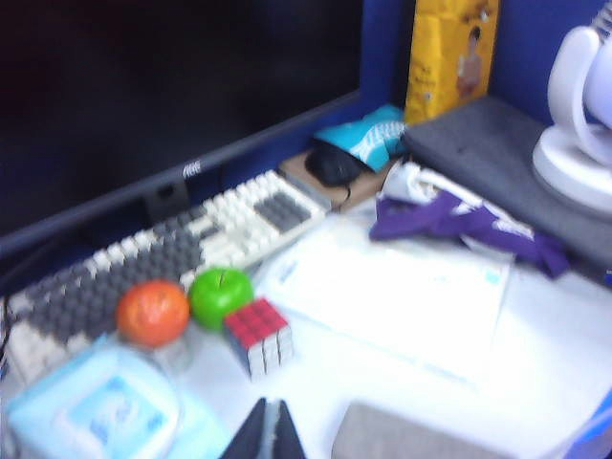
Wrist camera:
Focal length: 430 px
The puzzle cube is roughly 68 mm across.
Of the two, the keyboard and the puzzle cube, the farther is the keyboard.
